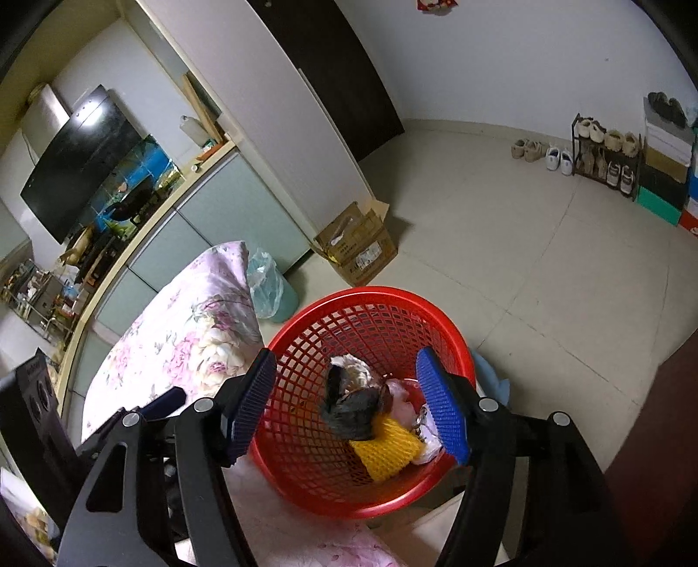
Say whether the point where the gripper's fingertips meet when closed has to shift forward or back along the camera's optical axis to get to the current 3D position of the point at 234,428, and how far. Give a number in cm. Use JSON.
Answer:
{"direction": "back", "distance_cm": 6.0}

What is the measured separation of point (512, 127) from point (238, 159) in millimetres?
1645

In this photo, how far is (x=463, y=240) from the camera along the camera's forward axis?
1067mm

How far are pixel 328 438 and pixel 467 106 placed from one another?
2021mm

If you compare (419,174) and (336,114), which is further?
(336,114)

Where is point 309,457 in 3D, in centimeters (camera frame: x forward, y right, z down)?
(23.4, -3.8, 17.5)

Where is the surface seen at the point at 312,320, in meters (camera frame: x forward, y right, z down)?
(0.274, -0.035, 0.035)

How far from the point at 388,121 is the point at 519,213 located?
1.491 m

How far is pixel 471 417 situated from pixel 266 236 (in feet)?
4.338

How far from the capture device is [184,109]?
3.704 feet

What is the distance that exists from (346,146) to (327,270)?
2.014 feet

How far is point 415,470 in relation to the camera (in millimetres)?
227

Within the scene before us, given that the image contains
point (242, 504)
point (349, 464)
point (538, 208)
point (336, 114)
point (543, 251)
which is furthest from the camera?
point (336, 114)

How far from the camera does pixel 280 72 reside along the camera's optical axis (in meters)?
0.709

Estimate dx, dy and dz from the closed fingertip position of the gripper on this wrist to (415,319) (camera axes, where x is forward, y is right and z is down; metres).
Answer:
(0.104, 0.061, -0.008)

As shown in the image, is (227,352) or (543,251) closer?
(227,352)

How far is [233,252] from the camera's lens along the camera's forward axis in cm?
50.6

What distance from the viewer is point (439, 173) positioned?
1427 mm

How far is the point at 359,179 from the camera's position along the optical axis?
1.107m

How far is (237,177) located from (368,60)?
155.6 centimetres

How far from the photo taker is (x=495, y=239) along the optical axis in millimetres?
991

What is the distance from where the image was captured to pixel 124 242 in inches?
40.97

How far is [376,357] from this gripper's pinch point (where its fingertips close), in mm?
196

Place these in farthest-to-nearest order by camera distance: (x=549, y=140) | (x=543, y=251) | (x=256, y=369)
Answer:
1. (x=549, y=140)
2. (x=543, y=251)
3. (x=256, y=369)

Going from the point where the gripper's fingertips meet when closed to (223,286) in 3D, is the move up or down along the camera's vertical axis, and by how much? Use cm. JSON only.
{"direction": "up", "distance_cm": 3.7}

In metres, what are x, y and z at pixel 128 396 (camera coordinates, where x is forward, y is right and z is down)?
(0.338, -0.398, 0.201)

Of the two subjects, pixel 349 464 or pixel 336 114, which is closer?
pixel 349 464
